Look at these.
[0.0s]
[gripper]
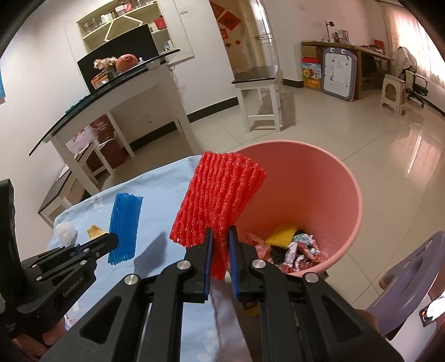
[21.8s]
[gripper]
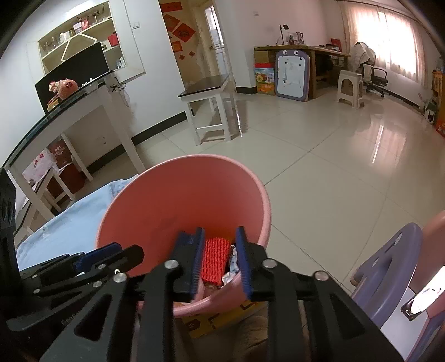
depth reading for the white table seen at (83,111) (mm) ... 474
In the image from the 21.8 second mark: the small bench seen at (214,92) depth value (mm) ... 1050
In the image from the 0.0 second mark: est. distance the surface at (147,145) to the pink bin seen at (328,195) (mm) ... 1946
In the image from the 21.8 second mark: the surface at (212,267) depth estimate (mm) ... 282
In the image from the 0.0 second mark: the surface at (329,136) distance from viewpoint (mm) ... 1078
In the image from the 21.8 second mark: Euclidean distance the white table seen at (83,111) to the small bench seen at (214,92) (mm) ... 849
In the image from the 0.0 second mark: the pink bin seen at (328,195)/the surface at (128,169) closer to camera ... pink bin seen at (328,195)
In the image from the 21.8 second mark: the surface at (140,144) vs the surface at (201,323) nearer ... surface at (201,323)
